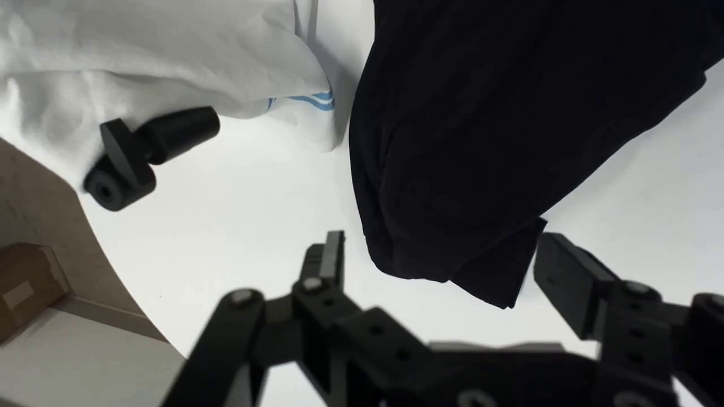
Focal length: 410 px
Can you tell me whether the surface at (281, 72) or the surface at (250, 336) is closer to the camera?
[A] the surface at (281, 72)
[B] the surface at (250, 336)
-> B
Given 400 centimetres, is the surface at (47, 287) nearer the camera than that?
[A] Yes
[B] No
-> A
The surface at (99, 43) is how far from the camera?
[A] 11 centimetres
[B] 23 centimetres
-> B
